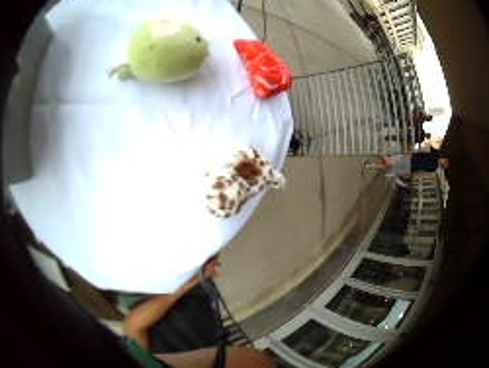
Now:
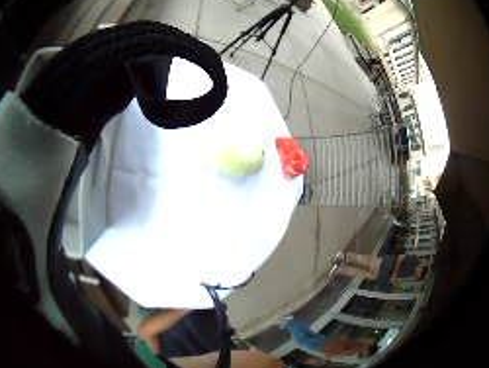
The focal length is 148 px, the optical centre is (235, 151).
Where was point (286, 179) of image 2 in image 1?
[259, 97]
